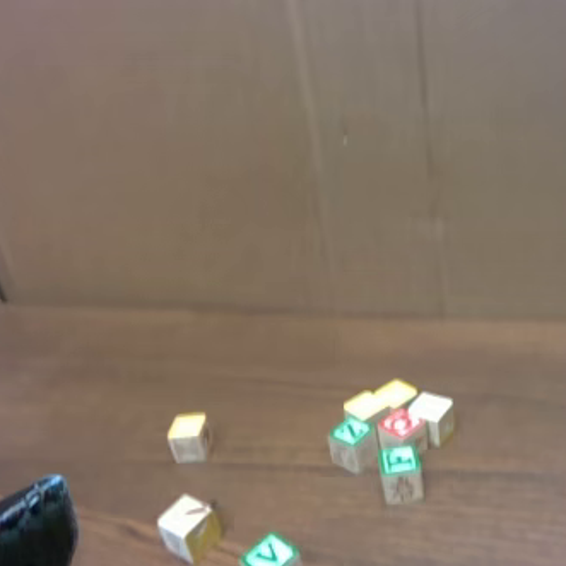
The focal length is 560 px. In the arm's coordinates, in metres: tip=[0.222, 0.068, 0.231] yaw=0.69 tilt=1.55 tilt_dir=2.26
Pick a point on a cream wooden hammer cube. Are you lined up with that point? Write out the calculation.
Cream wooden hammer cube: pixel (190, 431)
Spot straight below the gripper: below the image
Error right in the image ≈ -0.173 m
Error up in the image ≈ 0.334 m
Image right, in the arm's axes = (cos(yaw), sin(yaw)) = (cos(0.69), sin(0.69)) = (0.771, 0.637)
Image up, in the arm's axes = (-sin(yaw), cos(yaw)) = (-0.637, 0.771)
Move = error right · image right + error up · image up = -0.173 · (0.771, 0.637) + 0.334 · (-0.637, 0.771) = (-0.346, 0.147) m
Target = tip + move = (0.222, 0.068) + (-0.346, 0.147) = (-0.124, 0.215) m
Distance to move = √((-0.346)² + 0.147²) = 0.376 m
Lined up (within 0.02 m)? 0.376 ≥ 0.02, so no
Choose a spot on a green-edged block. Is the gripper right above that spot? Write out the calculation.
Green-edged block: pixel (272, 553)
Spot straight below the gripper: below the image
Error right in the image ≈ -0.078 m
Error up in the image ≈ 0.186 m
Image right, in the arm's axes = (cos(yaw), sin(yaw)) = (cos(0.69), sin(0.69)) = (0.771, 0.637)
Image up, in the arm's axes = (-sin(yaw), cos(yaw)) = (-0.637, 0.771)
Move = error right · image right + error up · image up = -0.078 · (0.771, 0.637) + 0.186 · (-0.637, 0.771) = (-0.179, 0.094) m
Target = tip + move = (0.222, 0.068) + (-0.179, 0.094) = (0.043, 0.162) m
Distance to move = √((-0.179)² + 0.094²) = 0.202 m
Lined up (within 0.02 m)? 0.202 ≥ 0.02, so no
